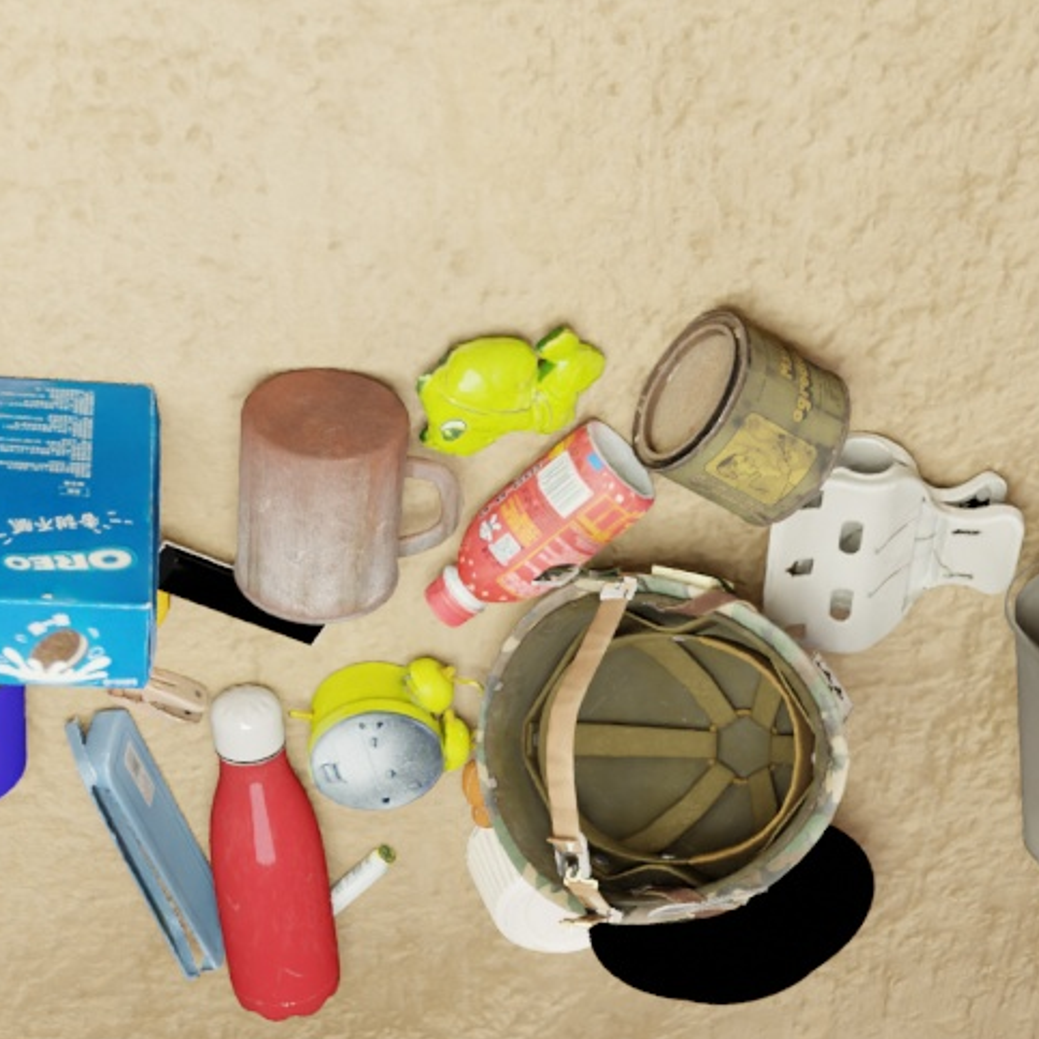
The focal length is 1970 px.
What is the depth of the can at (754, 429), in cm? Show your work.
Opposite edges: (652, 370), (831, 464)
True size parallel to the image plane ≈ 10.5 cm
Apparent size = sqrt((831 - 652)^2 + (464 - 370)^2) = 202 px
Distance from the camera = focal length * true size / apparent size = 1970 * 10.5 / 202 = 102.4 cm
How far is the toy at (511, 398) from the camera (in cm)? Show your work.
Opposite edges: (422, 407), (605, 357)
True size parallel to the image plane ≈ 10.0 cm
Apparent size = sqrt((605 - 422)^2 + (407 - 357)^2) = 190 px
Distance from the camera = focal length * true size / apparent size = 1970 * 10.0 / 190 = 103.7 cm
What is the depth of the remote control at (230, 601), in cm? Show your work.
Opposite edges: (157, 570), (322, 628)
True size parallel to the image plane ≈ 9.8 cm
Apparent size = sqrt((322 - 157)^2 + (628 - 570)^2) = 175 px
Distance from the camera = focal length * true size / apparent size = 1970 * 9.8 / 175 = 110.3 cm
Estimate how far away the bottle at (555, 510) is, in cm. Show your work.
Opposite edges: (437, 617), (633, 449)
True size parallel to the image plane ≈ 14.2 cm
Apparent size = sqrt((633 - 437)^2 + (617 - 449)^2) = 258 px
Distance from the camera = focal length * true size / apparent size = 1970 * 14.2 / 258 = 108.4 cm
